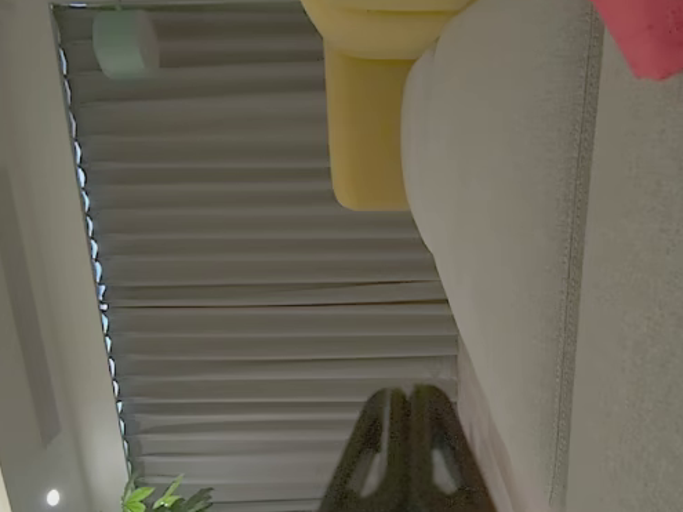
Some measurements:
In camera coordinates, the spot at [529, 83] has a depth of 0.6 meters.
The depth of the spot at [255, 210] is 3.8 meters.
The distance between the lens and the spot at [177, 256] is 3.9 meters.
The distance from the camera to the spot at [229, 458] is 4.1 meters.
The distance between the lens and the spot at [42, 198] is 3.8 meters.
